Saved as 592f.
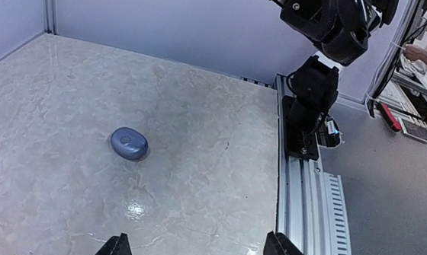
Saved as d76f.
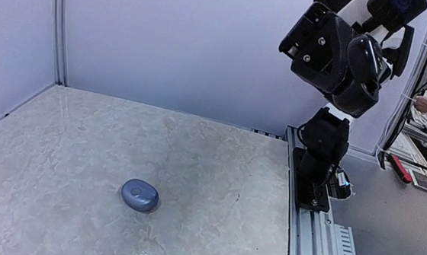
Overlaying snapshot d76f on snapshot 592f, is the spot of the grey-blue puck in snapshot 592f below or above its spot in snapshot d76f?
above

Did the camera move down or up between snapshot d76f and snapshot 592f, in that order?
down

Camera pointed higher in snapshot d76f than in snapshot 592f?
yes

